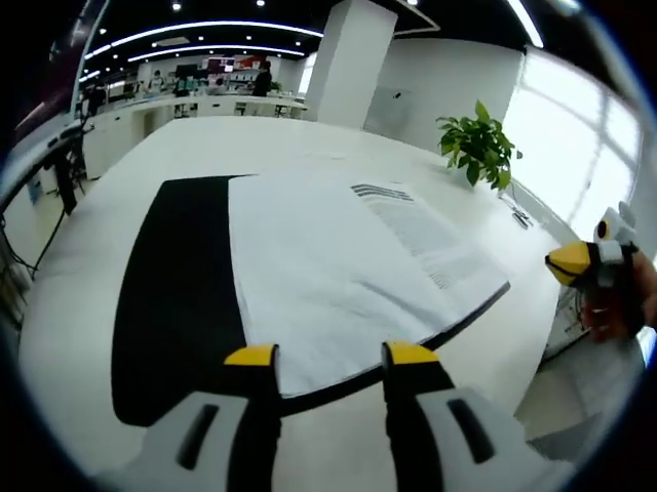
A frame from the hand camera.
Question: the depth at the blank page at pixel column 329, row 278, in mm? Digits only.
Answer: 188

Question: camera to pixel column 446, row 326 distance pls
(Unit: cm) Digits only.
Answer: 16.9

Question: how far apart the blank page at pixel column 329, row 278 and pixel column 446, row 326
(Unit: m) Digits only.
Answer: 0.118

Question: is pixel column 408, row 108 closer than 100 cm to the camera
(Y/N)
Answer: N

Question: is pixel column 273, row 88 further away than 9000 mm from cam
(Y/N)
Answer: N

